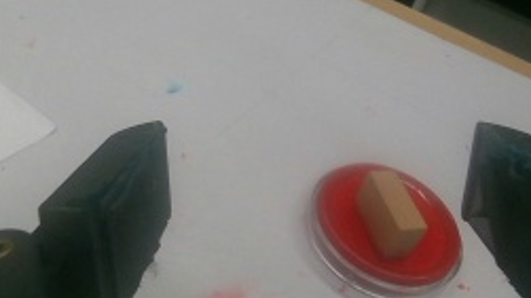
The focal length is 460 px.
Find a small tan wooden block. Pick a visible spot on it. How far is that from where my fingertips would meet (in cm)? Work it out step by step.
Where the fingertips would meet: pixel (317, 166), depth: about 11.2 cm
Small tan wooden block: pixel (388, 212), depth: about 20.9 cm
Ahead = object depth - fingertip depth = 20.9 - 11.2 = 9.7 cm
Right of the fingertips: about 4.0 cm
Down from the fingertips: about 2.7 cm
Total distance = sqrt(ahead^2 + right^2 + down^2) = sqrt(9.7^2 + 4.0^2 + 2.7^2) = 10.8 cm
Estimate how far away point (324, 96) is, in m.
0.332
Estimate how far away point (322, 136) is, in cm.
29.6
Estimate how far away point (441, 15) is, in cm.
171.4
